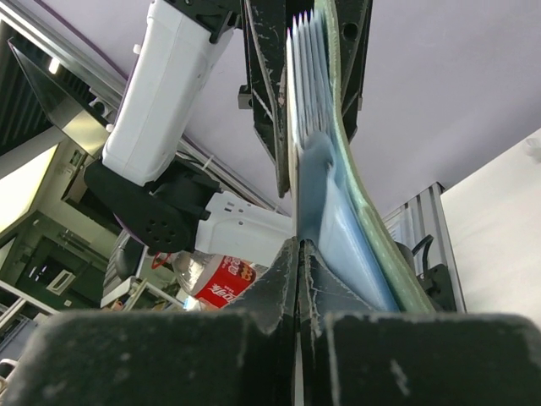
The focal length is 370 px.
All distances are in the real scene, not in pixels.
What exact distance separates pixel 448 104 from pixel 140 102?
0.49 metres

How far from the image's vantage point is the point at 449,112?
0.59 metres

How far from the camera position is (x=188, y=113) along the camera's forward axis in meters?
0.35

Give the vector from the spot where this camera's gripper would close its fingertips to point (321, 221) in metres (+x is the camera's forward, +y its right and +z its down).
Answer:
(-0.034, 0.005, -0.012)

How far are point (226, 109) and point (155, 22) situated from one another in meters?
0.41

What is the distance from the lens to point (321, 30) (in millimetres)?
117

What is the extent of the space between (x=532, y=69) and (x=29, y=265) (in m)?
5.53

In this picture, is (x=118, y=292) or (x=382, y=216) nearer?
(x=118, y=292)

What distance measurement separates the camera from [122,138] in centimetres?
35.9

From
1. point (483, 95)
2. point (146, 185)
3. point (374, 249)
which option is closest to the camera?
point (374, 249)

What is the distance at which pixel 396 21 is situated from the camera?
1.756ft

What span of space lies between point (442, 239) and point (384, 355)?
59.3cm

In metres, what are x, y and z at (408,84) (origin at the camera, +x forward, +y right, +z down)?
(0.584, 0.228, -0.196)

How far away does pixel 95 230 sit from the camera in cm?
513.3

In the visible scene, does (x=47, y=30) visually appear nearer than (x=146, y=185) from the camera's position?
No

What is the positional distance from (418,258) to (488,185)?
160 mm

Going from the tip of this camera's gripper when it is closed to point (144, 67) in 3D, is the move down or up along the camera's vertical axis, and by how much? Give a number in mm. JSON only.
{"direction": "up", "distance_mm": 131}

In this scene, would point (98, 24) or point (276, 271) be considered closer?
point (276, 271)

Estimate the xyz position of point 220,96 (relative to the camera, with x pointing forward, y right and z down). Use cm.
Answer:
(68.2, -9.0, -19.6)

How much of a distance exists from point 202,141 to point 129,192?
39.5 centimetres

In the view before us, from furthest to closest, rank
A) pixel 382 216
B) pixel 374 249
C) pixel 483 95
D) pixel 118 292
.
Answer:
pixel 382 216, pixel 118 292, pixel 483 95, pixel 374 249

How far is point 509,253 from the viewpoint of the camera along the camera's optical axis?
43.9 cm

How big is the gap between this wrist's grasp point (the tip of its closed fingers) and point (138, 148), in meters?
0.26

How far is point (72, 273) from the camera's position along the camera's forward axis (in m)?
5.00

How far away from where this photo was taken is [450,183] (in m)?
0.67

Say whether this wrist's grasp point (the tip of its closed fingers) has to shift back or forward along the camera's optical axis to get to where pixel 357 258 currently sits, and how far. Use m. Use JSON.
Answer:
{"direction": "back", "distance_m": 0.054}

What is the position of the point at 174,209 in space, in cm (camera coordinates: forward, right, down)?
(38.5, -9.7, 0.7)
